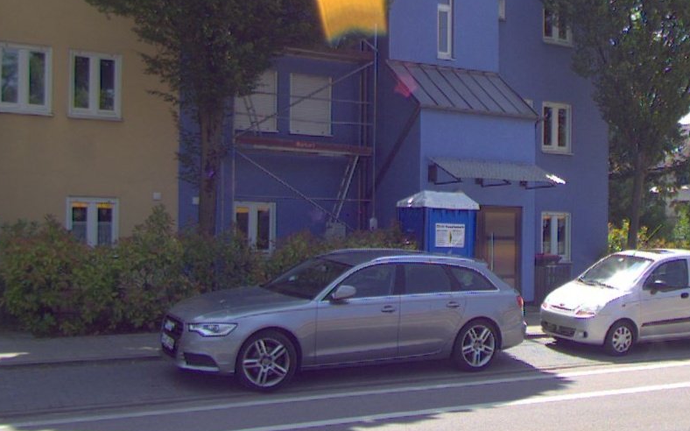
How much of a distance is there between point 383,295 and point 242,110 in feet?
28.8

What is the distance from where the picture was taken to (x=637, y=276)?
12795 millimetres

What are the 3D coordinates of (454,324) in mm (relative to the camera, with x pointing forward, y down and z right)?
(11069, 1351, 1429)

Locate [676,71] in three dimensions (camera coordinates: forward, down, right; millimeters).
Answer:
(19584, -3247, 7780)

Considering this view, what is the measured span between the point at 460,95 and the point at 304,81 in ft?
11.5

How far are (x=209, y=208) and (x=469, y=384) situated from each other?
31.1 feet

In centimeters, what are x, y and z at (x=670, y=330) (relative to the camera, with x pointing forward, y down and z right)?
(1299, 172, 508)

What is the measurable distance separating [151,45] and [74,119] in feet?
6.75

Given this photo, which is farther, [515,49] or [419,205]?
[515,49]

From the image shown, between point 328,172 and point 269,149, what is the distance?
4.69 feet

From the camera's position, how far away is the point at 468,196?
1584 cm

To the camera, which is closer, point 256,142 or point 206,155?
point 206,155

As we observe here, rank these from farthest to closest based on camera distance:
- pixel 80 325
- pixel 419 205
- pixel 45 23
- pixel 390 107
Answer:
1. pixel 390 107
2. pixel 45 23
3. pixel 419 205
4. pixel 80 325

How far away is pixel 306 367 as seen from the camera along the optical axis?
426 inches

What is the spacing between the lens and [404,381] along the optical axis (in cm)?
1008

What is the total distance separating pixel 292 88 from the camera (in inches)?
746

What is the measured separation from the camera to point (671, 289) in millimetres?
12960

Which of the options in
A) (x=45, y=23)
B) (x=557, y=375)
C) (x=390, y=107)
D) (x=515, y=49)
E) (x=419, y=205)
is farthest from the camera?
(x=515, y=49)

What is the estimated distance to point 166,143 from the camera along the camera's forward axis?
1778cm

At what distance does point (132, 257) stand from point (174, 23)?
3921 millimetres

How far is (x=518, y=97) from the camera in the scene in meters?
18.8

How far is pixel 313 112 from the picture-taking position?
19162 millimetres

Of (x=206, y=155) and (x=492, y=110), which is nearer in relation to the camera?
(x=206, y=155)
